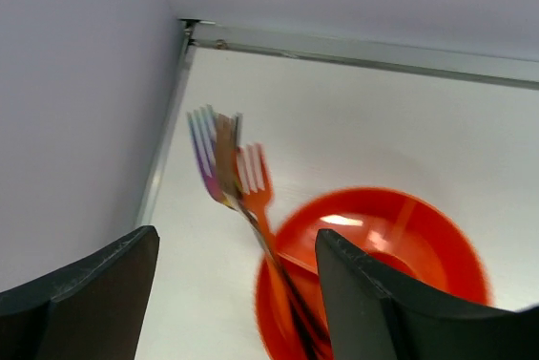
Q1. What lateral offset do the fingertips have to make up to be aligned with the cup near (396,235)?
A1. right by 11.4 centimeters

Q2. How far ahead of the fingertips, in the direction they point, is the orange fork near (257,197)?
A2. about 6.3 centimeters

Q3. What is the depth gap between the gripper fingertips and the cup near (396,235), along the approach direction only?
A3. about 7.0 centimeters

